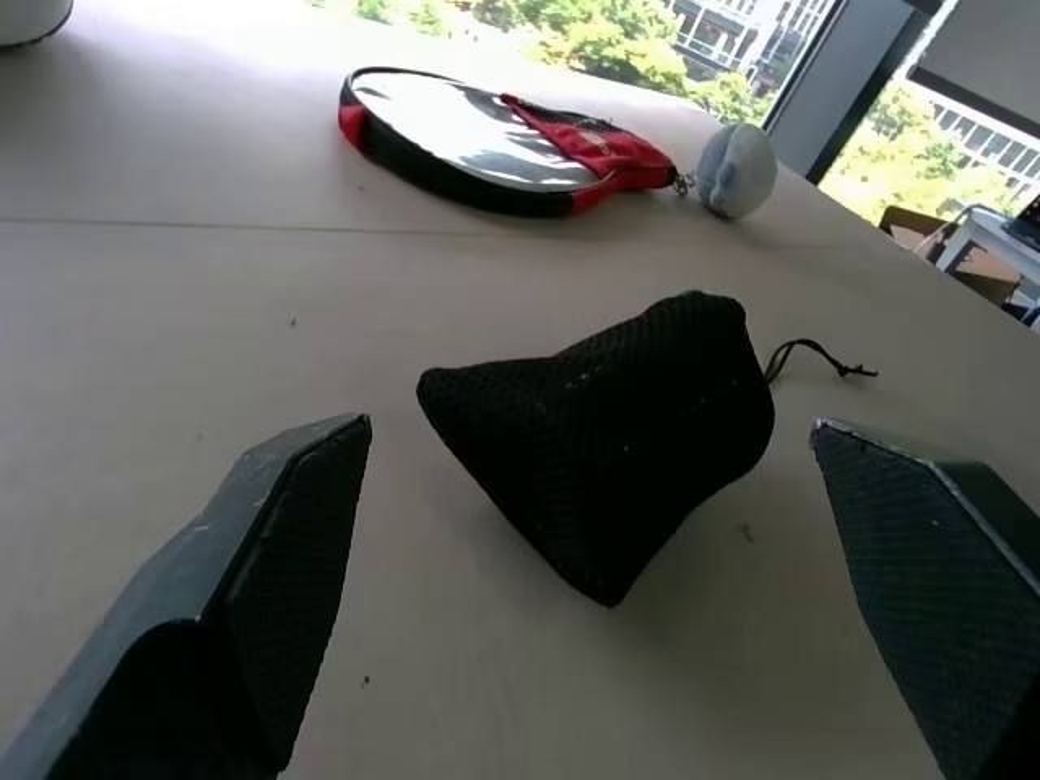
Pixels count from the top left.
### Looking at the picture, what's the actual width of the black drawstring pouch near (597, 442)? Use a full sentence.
The physical width of the black drawstring pouch near (597, 442) comes out to 2.7 inches.

